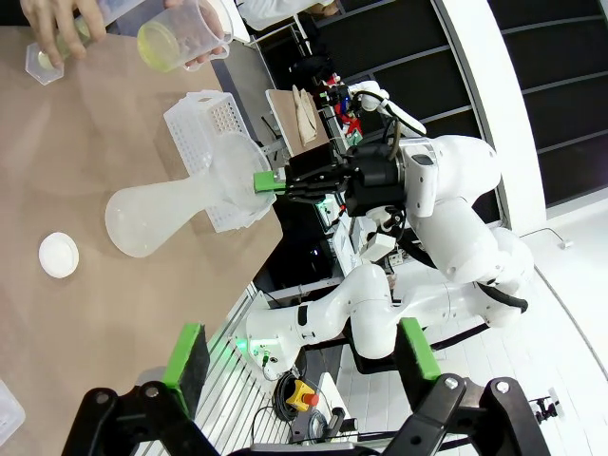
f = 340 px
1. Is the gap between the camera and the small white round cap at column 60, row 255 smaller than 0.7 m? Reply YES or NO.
YES
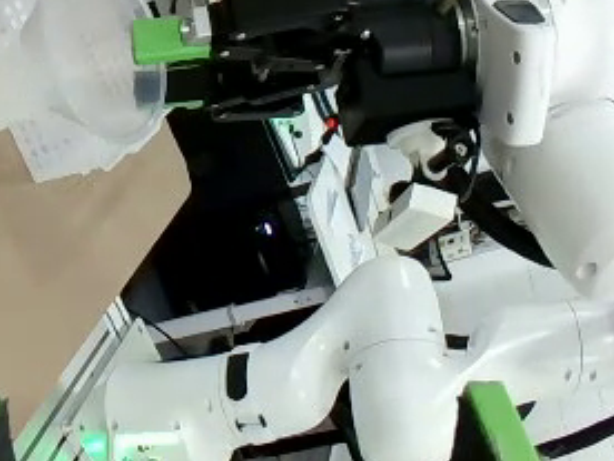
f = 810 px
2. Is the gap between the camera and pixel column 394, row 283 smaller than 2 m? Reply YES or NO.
YES
